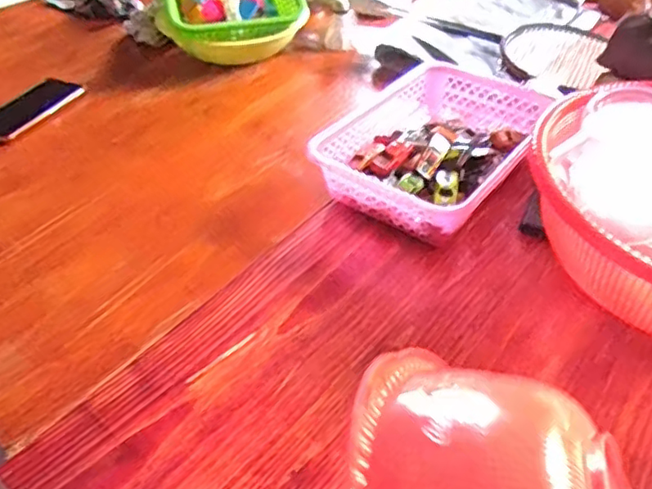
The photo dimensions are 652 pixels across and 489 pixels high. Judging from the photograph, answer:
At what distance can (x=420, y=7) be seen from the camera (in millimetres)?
1254

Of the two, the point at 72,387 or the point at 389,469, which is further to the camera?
the point at 72,387

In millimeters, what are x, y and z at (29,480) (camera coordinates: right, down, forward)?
(-236, 188, 511)

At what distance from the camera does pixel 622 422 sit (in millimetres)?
521

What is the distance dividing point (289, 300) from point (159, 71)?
1.960 feet

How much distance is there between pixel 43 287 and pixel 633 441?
1.941 ft

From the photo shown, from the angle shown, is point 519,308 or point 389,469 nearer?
point 389,469

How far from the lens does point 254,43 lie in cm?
102.5

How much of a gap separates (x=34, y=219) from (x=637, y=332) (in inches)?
26.79

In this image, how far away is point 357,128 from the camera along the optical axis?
2.560 ft

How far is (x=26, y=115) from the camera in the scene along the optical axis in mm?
927

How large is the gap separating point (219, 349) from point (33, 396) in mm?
166

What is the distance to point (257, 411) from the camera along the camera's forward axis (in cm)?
54.2

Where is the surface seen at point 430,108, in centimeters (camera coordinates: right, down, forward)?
(15.4, -20.0, 88.5)

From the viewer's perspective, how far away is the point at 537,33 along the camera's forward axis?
3.358ft

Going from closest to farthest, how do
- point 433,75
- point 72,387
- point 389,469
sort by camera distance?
point 389,469 < point 72,387 < point 433,75

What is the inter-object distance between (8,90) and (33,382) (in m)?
0.56

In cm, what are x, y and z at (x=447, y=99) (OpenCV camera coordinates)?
(17.7, -21.2, 88.1)

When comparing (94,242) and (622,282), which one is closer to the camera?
(622,282)

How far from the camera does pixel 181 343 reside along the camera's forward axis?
0.61 metres

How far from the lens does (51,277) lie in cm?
68.0

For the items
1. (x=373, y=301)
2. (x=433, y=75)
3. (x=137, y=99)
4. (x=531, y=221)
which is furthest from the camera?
(x=137, y=99)

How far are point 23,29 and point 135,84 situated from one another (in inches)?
12.71
